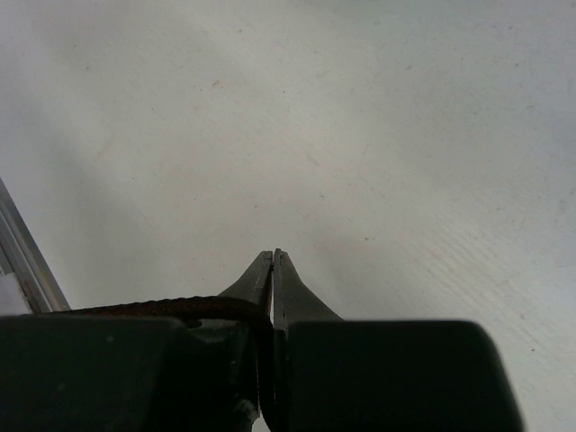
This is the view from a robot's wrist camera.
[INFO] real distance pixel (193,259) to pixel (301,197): 3.5 inches.
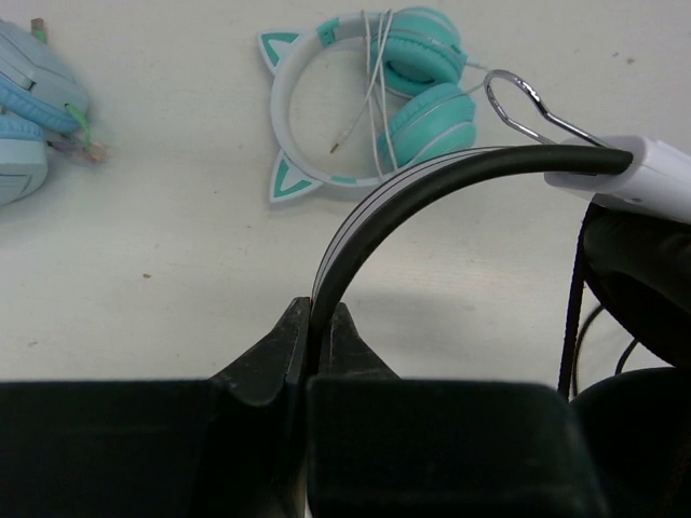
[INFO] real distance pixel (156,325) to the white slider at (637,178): 15.0 inches.
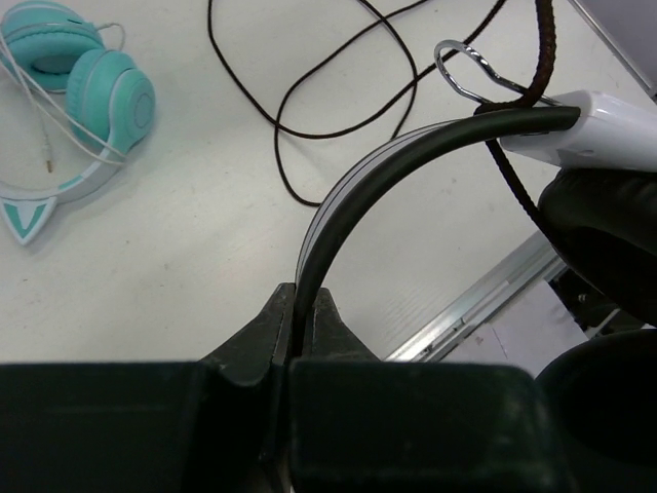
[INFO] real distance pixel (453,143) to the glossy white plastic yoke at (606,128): 1.7 inches.
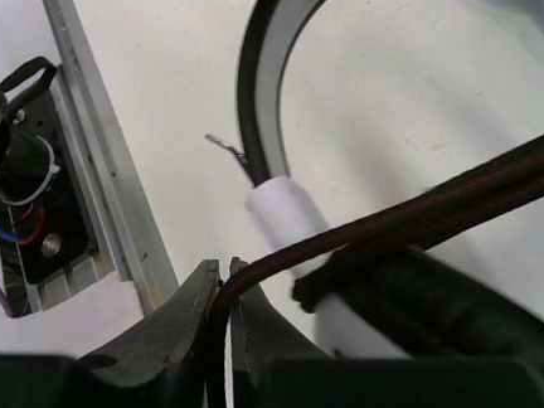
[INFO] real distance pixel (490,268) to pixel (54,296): 12.9 inches.
